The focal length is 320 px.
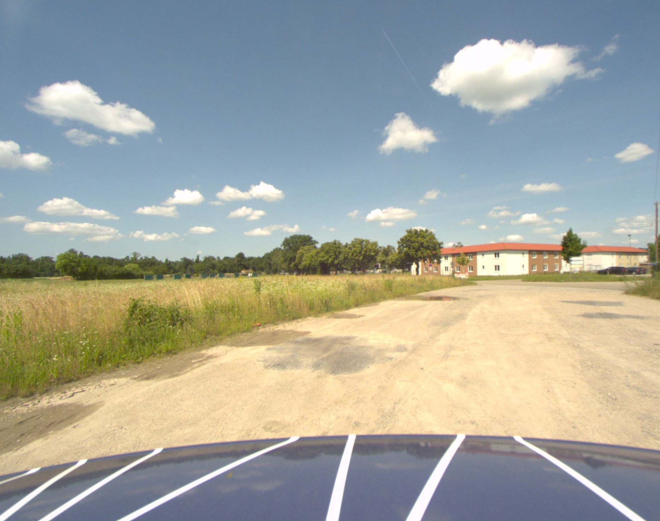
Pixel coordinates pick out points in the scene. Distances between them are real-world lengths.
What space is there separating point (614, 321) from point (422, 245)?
52.2m

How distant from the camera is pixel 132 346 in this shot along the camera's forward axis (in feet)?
21.6

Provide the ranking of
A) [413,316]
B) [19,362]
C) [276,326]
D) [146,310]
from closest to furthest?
[19,362], [146,310], [276,326], [413,316]

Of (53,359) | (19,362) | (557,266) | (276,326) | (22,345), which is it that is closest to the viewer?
(19,362)

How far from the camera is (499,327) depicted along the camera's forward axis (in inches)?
339

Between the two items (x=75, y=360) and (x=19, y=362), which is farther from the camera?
(x=75, y=360)

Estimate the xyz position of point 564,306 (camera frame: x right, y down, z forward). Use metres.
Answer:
(9.50, 1.84, 12.26)

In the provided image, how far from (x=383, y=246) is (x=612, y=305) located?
2340 inches

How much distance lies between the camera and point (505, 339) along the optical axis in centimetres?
734

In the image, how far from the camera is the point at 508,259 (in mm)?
64015

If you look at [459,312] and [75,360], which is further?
[459,312]

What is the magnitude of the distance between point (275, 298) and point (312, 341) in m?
5.24

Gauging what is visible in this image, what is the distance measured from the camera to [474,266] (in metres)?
71.7

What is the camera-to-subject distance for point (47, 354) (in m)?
5.78

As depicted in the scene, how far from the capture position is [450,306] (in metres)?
14.2

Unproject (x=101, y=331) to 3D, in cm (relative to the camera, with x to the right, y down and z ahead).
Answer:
(-434, 136, 646)

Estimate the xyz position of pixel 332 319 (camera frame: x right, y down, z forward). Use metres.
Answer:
(0.15, 2.15, 11.50)

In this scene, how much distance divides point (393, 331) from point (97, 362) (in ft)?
21.6

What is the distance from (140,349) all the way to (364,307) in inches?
396

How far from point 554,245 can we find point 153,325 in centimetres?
8761

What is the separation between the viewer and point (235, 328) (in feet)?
29.6

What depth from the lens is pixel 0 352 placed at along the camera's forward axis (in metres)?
5.38

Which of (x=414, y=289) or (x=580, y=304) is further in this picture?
(x=414, y=289)
